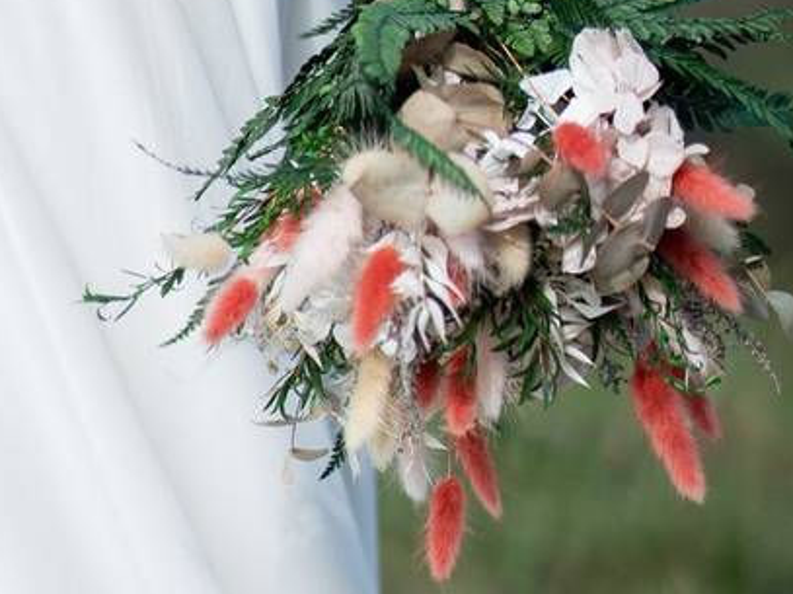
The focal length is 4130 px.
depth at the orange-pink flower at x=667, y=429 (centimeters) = 168.5
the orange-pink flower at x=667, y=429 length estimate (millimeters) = 62
